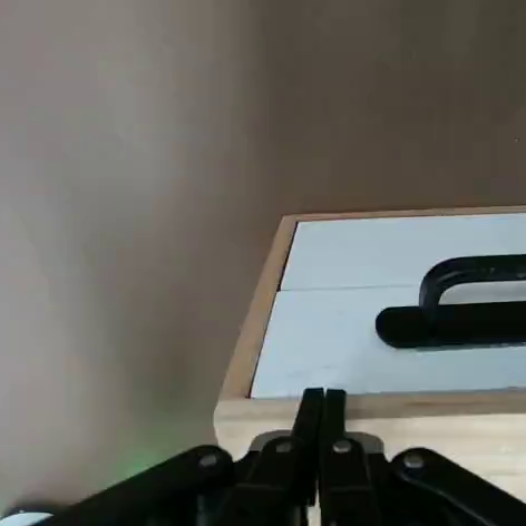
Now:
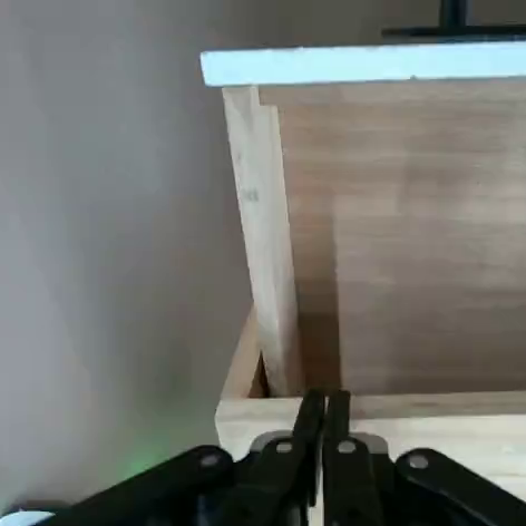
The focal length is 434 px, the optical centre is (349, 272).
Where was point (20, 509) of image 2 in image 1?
[20, 511]
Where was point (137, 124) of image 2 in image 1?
[135, 125]
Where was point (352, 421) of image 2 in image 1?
[348, 421]
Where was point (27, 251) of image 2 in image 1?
[26, 252]
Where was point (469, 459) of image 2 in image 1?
[467, 458]
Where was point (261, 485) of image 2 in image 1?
on the gripper
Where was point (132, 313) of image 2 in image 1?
[131, 314]
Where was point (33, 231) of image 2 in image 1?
[33, 232]
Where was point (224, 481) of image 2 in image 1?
on the gripper
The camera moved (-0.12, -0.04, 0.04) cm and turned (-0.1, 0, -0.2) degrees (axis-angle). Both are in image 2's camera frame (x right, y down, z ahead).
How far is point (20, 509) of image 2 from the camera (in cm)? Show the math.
Same point in image 1: (20, 511)
Lens distortion: small
Corrected for the turn = (20, 511) rotated by (0.1, 0, 0.2) degrees = (19, 509)
Shift in x = 19 - 20 = -1 px, too small to triangulate
Estimated depth ≈ 52.2 cm
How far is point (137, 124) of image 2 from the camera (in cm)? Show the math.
Same point in image 1: (135, 125)
Lens distortion: small
Corrected for the turn = (135, 125) rotated by (0.1, 0, 0.2) degrees = (135, 123)
Shift in x = 135 - 137 = -2 px, too small to triangulate
Estimated depth ≈ 30.3 cm
